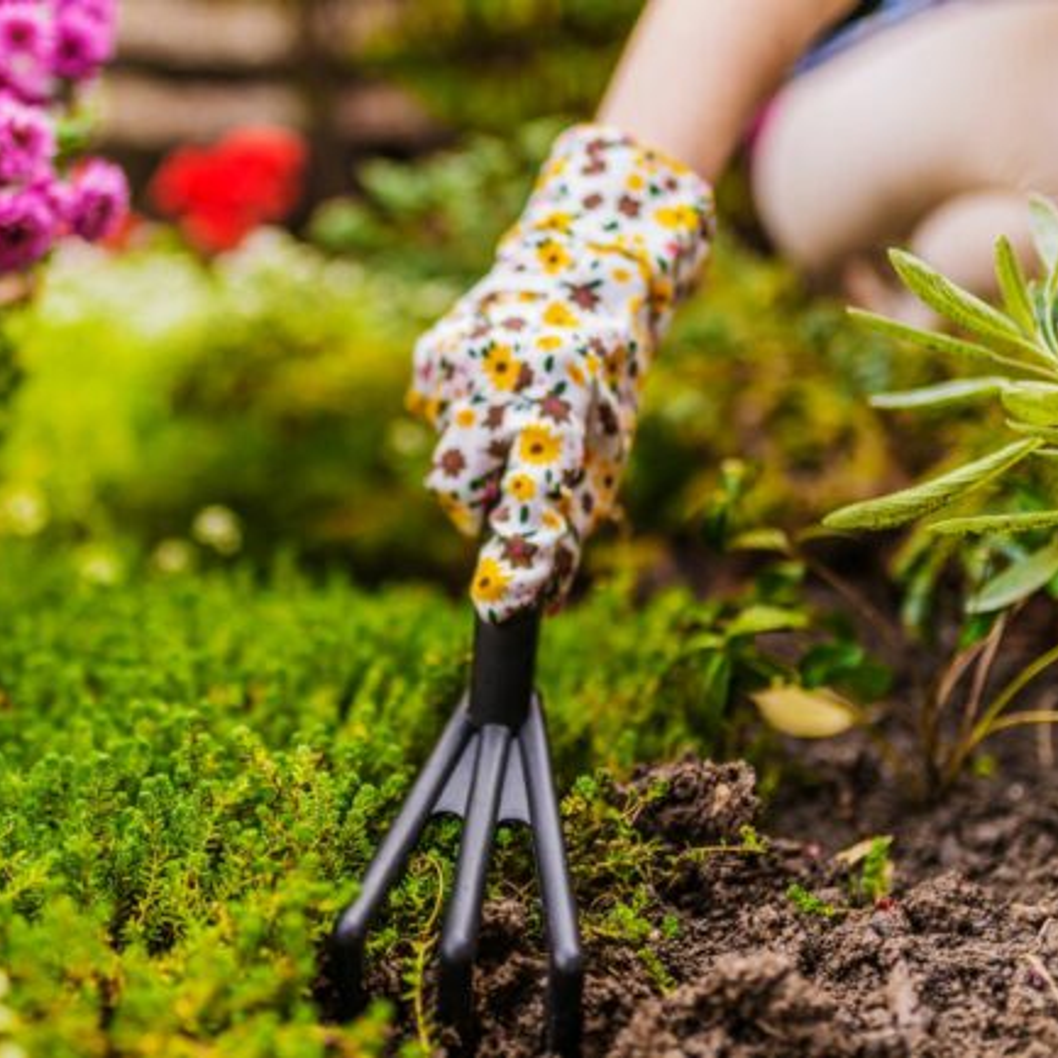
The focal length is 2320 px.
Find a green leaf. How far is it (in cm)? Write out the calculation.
Pixel: (929, 492)
Edges: (827, 526), (1039, 445)
Span in pixels = sqrt((1039 - 827)**2 + (526 - 445)**2) = 227 px
Physical span ~ 7.5 cm
Depth = focal length * physical span / span in pixels = 2320 * 7.5 / 227 = 76.7 cm
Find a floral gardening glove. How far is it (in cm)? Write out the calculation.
Pixel: (558, 360)
Edges: (475, 604), (631, 140)
Span in pixels = sqrt((631 - 475)**2 + (604 - 140)**2) = 490 px
Physical span ~ 17.2 cm
Depth = focal length * physical span / span in pixels = 2320 * 17.2 / 490 = 81.4 cm
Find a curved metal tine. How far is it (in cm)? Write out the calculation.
Pixel: (472, 880)
Edges: (448, 1025), (494, 724)
Span in pixels = sqrt((494 - 448)**2 + (1025 - 724)**2) = 304 px
Physical span ~ 9.5 cm
Depth = focal length * physical span / span in pixels = 2320 * 9.5 / 304 = 72.5 cm
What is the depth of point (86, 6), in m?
0.97
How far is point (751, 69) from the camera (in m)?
0.90
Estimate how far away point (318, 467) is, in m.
1.40
